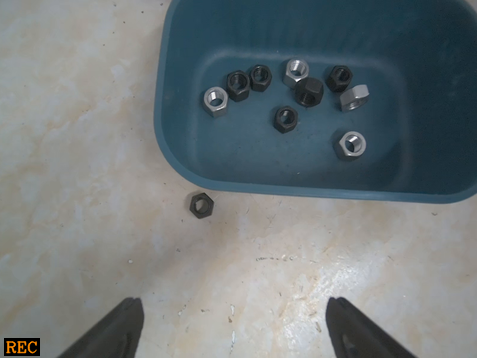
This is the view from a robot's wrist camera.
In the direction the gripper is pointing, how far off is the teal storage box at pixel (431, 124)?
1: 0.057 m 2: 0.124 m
2

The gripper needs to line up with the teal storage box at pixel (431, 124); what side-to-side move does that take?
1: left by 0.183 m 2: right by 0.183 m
2

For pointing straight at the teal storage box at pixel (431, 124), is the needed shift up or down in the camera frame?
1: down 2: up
2

